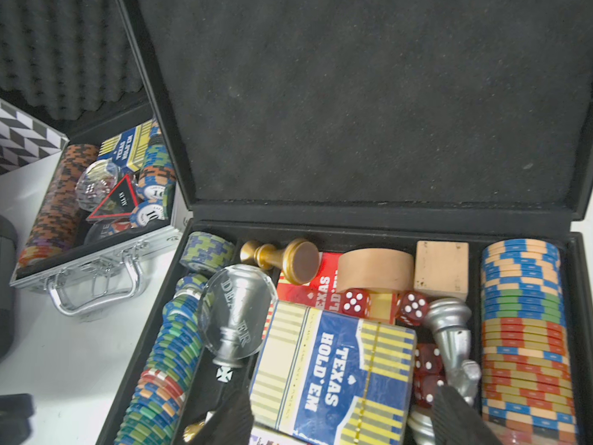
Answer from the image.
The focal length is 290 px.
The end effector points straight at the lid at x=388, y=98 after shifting 1.7 inches to the right and 3.1 inches up.
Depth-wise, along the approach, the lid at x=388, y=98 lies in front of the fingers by 5.4 inches.
